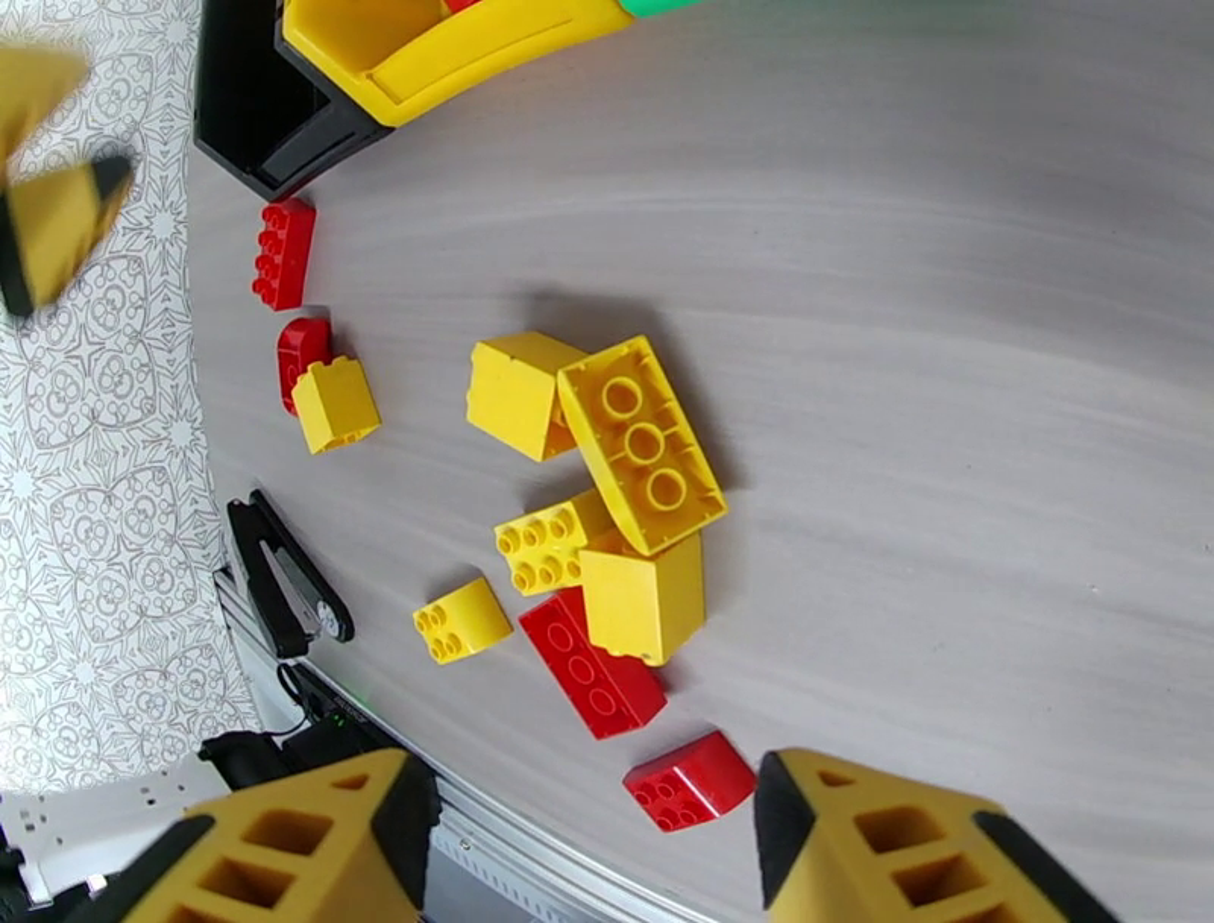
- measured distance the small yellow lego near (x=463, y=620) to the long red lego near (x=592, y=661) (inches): 3.2
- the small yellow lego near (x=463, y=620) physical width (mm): 32
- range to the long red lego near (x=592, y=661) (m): 0.248
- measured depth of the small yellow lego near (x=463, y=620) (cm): 29.9
